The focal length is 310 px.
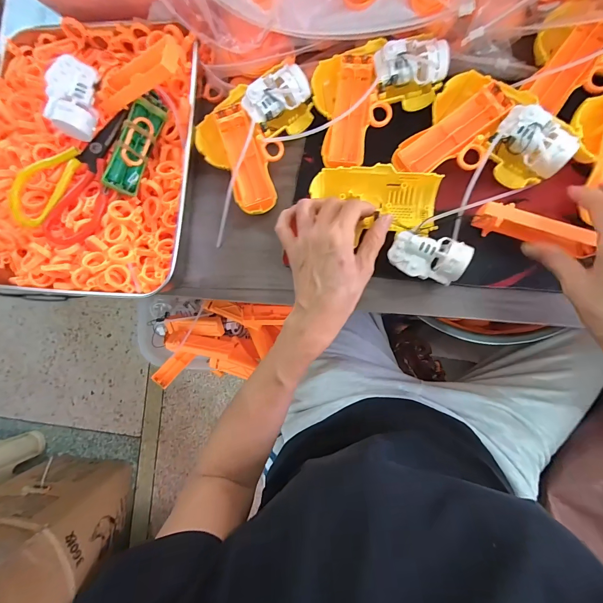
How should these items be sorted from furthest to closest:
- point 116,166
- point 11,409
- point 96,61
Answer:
point 11,409, point 96,61, point 116,166

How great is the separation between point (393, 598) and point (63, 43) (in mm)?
588

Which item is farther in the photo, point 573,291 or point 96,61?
point 96,61

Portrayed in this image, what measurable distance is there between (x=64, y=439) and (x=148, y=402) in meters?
0.353

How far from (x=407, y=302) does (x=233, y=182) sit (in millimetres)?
236

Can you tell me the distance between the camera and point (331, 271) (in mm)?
275

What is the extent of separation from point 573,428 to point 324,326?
1.357 ft

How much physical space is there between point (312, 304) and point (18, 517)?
3.430ft

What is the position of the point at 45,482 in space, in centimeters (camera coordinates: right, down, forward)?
(-75.8, 53.6, 91.9)

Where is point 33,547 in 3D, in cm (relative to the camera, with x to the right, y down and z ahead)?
(-62.6, 57.6, 72.6)

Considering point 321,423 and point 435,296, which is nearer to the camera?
point 435,296

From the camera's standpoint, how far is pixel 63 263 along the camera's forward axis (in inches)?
12.95

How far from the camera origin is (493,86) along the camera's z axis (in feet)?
1.003

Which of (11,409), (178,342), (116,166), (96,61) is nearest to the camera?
(116,166)

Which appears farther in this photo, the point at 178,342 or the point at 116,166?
the point at 178,342

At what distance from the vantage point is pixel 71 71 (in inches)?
12.04

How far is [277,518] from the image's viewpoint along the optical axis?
0.226 meters

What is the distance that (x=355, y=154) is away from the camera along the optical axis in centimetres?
33.6

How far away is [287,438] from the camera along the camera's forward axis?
0.421 m

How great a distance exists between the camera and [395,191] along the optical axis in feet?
1.096

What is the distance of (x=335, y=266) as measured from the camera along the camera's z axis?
0.898ft

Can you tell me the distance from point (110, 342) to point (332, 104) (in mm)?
1121

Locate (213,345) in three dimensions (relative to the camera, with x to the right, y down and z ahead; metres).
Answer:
(-0.148, 0.075, 0.524)
